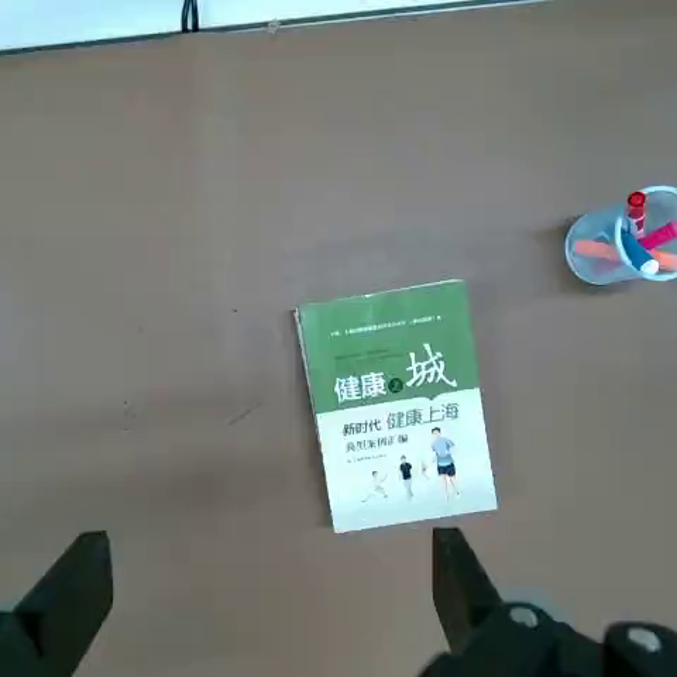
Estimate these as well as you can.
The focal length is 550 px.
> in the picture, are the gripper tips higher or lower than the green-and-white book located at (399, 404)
lower
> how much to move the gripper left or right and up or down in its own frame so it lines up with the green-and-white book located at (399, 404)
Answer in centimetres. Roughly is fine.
right by 10cm, then down by 6cm
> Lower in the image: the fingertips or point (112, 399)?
the fingertips
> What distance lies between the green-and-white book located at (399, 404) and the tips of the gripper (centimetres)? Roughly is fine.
roughly 42cm
